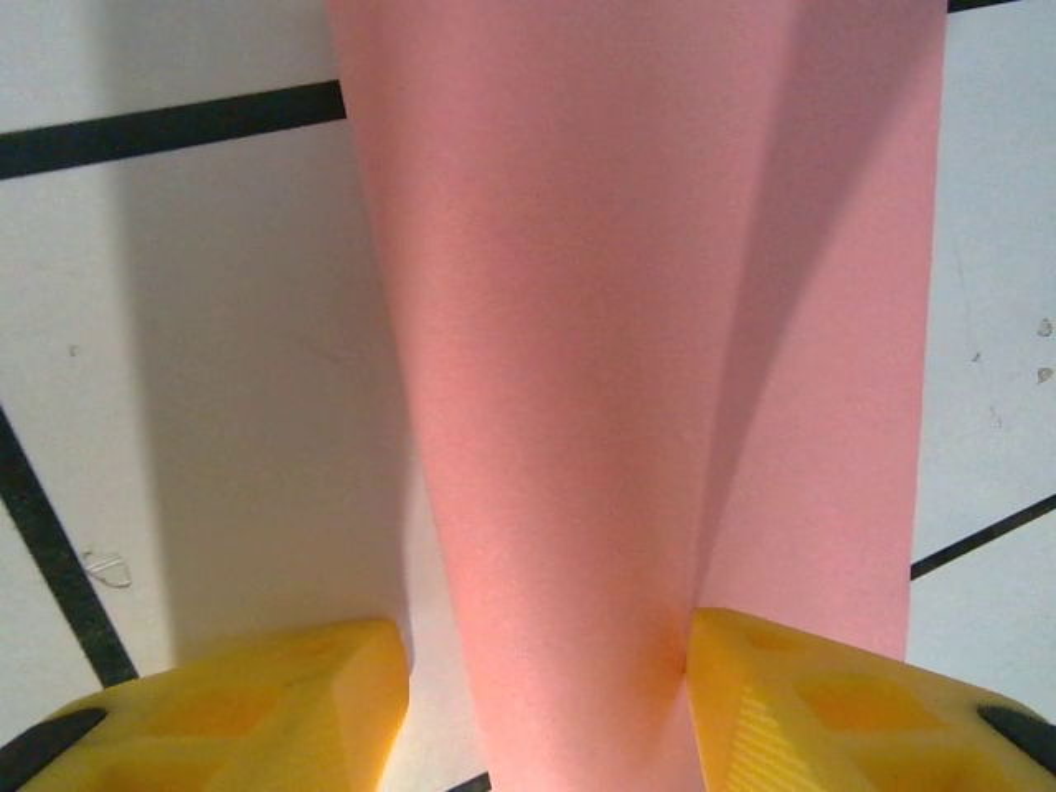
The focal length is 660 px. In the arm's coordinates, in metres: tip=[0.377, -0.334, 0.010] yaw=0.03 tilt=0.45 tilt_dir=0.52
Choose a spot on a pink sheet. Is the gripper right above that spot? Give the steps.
Pink sheet: at (650, 213)
Going straight down, the gripper lands at: (534, 637)
Offset right in the image ≈ 0.018 m
Offset up in the image ≈ 0.058 m
Image right, in the arm's axes = (cos(yaw), sin(yaw)) = (cos(0.03), sin(0.03)) = (1.000, 0.030)
Image up, in the arm's axes = (-sin(yaw), cos(yaw)) = (-0.030, 1.000)
Move = offset right · image right + offset up · image up = 0.018 · (1.000, 0.030) + 0.058 · (-0.030, 1.000) = (0.016, 0.059) m
Goal = tip + move = (0.377, -0.334) + (0.016, 0.059) = (0.393, -0.275) m
Length of the move = √(0.016² + 0.059²) = 0.061 m
Lined up (within 0.02 m)? 0.061 ≥ 0.02, so no
